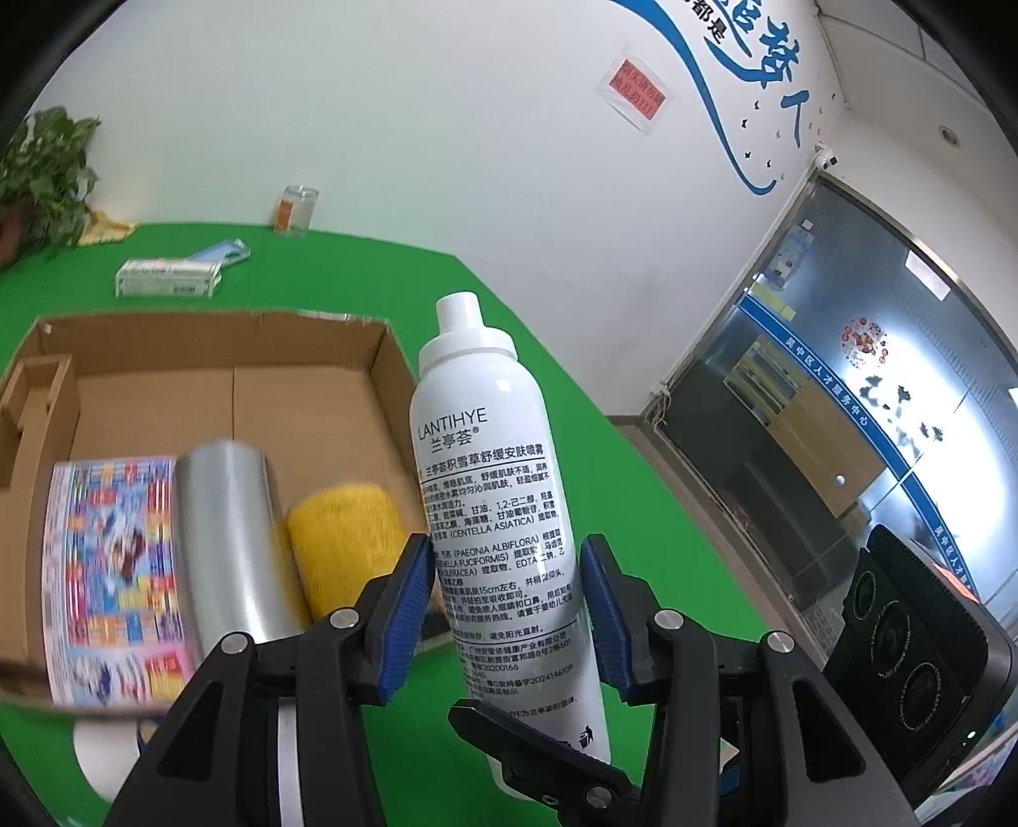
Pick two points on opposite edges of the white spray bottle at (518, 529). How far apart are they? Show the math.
Real size ≈ 4.0 cm
Opposite edges: (433, 548), (569, 519)
Size in pixels = √((569 - 433)² + (548 - 519)²) = 139 px
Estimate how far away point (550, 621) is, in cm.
10.0
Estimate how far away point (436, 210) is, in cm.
91.5
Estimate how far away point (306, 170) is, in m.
0.65
